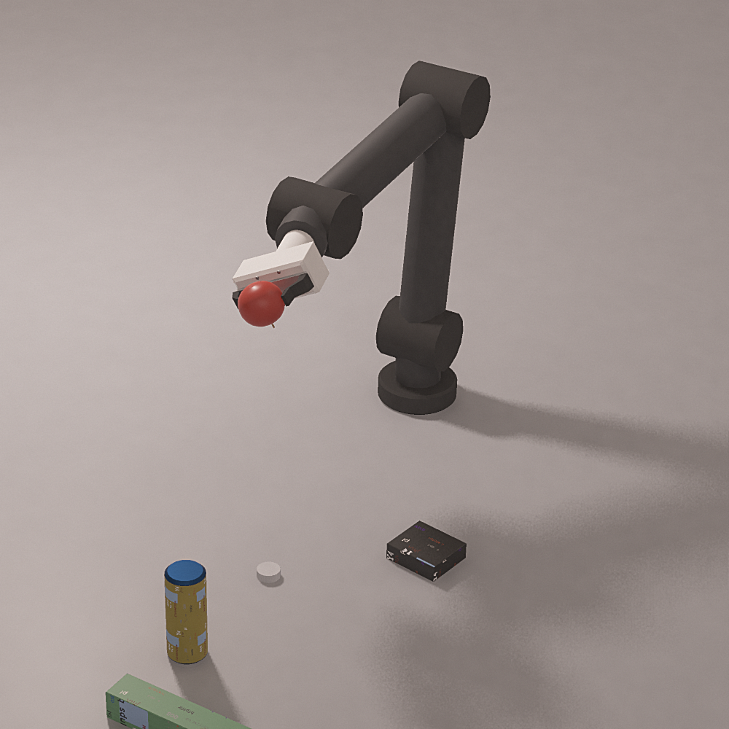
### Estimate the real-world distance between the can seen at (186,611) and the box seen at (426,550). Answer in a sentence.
The Euclidean distance from the can seen at (186,611) to the box seen at (426,550) measures 0.39 metres.

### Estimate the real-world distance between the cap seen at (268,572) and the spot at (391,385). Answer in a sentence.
The Euclidean distance from the cap seen at (268,572) to the spot at (391,385) measures 0.49 metres.

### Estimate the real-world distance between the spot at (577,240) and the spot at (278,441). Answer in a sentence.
The Euclidean distance from the spot at (577,240) to the spot at (278,441) measures 0.86 metres.

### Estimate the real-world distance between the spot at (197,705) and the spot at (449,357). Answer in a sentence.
The Euclidean distance from the spot at (197,705) to the spot at (449,357) measures 0.85 metres.

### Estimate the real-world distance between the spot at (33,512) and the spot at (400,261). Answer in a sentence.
The Euclidean distance from the spot at (33,512) to the spot at (400,261) measures 0.96 metres.

